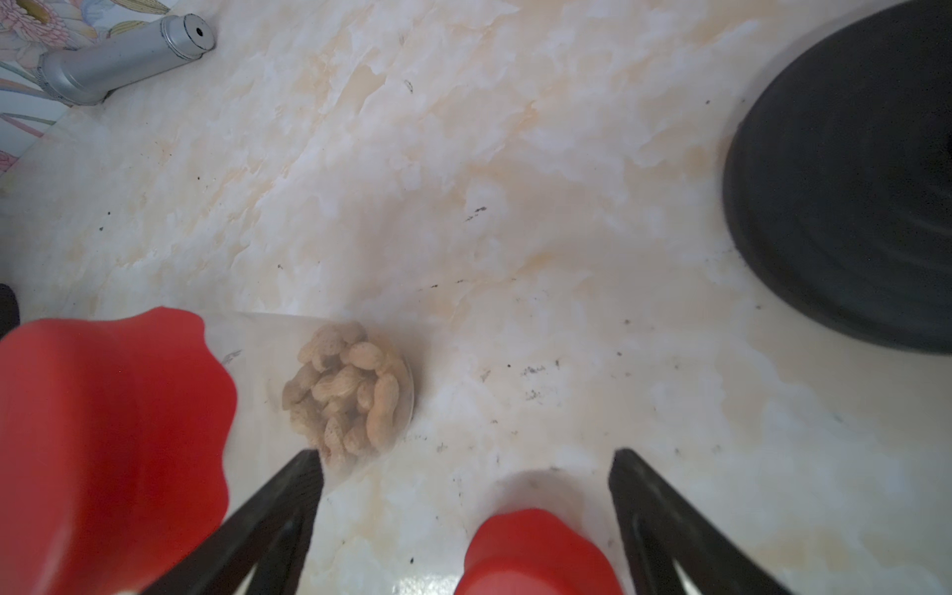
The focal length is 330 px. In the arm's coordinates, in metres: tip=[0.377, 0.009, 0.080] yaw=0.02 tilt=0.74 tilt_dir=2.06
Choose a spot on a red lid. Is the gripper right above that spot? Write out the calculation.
Red lid: at (117, 395)
Where the gripper would land: (522, 426)
Error right in the picture ≈ -0.062 m
Error up in the picture ≈ 0.022 m
Picture right, in the arm's axes = (cos(yaw), sin(yaw)) = (cos(0.02), sin(0.02)) = (1.000, 0.020)
Picture up, in the arm's axes = (-sin(yaw), cos(yaw)) = (-0.020, 1.000)
Move = error right × picture right + error up × picture up = -0.062 × (1.000, 0.020) + 0.022 × (-0.020, 1.000) = (-0.062, 0.021) m
Goal = tip + move = (0.377, 0.009) + (-0.062, 0.021) = (0.315, 0.030) m
Length of the move = √((-0.062)² + 0.021²) = 0.065 m
Lined up (within 0.02 m)? 0.065 ≥ 0.02, so no
